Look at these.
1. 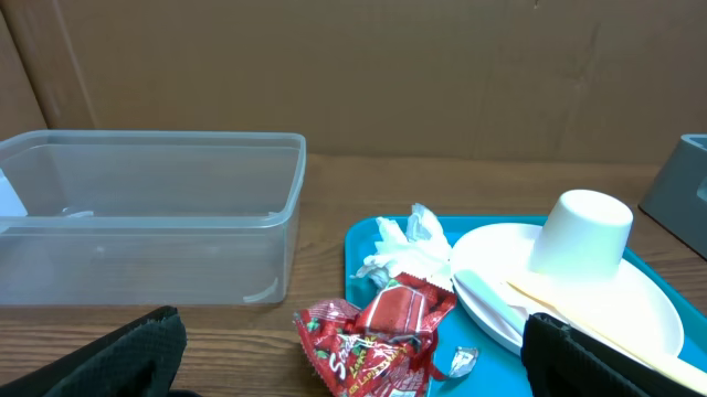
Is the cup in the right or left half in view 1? right
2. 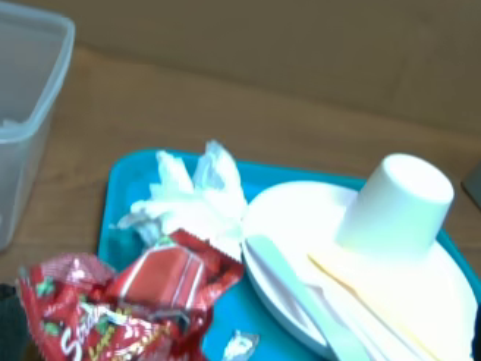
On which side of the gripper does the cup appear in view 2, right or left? right
